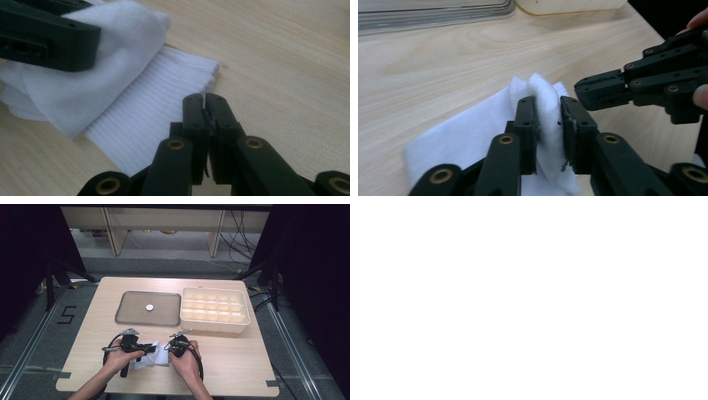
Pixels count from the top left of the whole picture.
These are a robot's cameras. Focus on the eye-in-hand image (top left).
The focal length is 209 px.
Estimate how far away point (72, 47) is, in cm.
7.3
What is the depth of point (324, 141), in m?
0.11
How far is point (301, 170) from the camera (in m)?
0.11
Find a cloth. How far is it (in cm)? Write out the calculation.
Position in the image: (139, 110)
Endpoints: (62, 132), (159, 12)
Size in pixels = √((159 - 62)² + (132 - 12)²) = 154 px
True size ≈ 8.9 cm
Distance = focal length · true size / size in pixels = 209 · 8.9 / 154 = 12.1 cm
